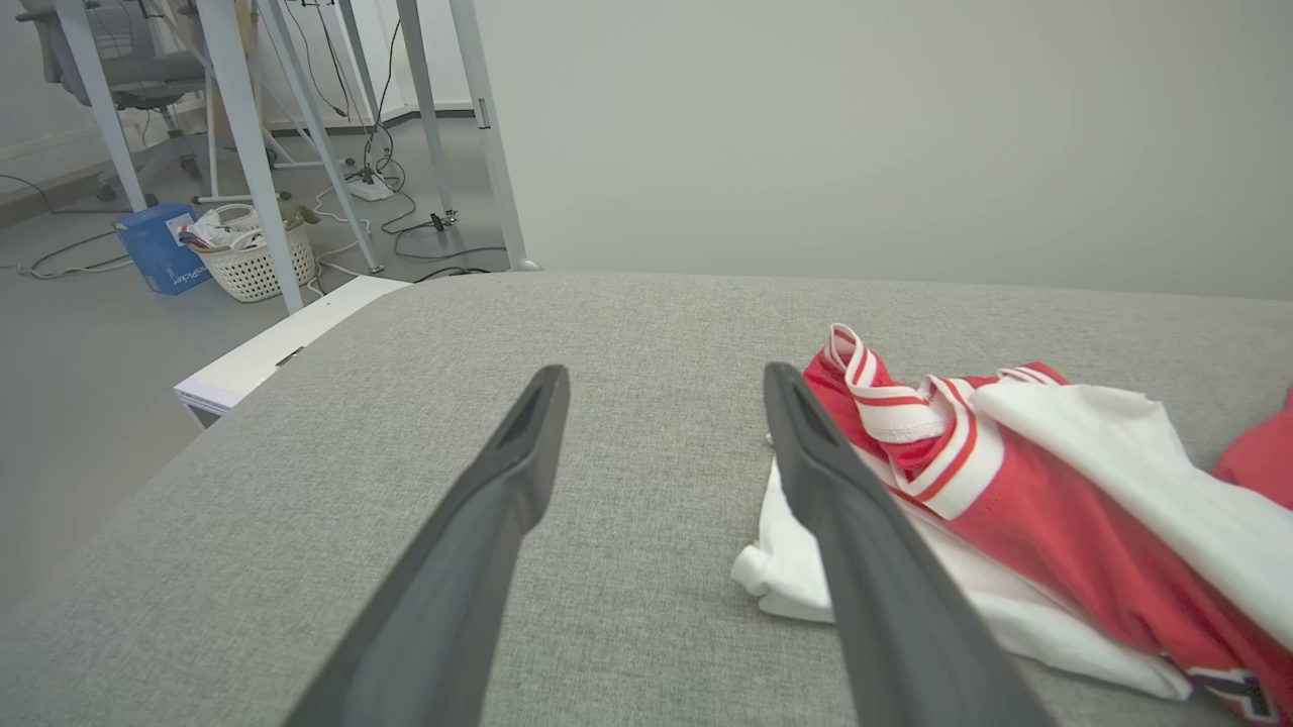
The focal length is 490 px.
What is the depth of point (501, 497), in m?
0.07
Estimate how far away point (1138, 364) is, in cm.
26.7
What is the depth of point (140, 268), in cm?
120.7
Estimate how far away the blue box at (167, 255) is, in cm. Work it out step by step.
True size ≈ 20.9 cm
Edges: (150, 208), (180, 291)
Size in the image = sqrt((180 - 150)^2 + (291 - 208)^2) = 88 px
Depth = focal length * true size / size in the image = 490 * 20.9 / 88 = 116.4 cm
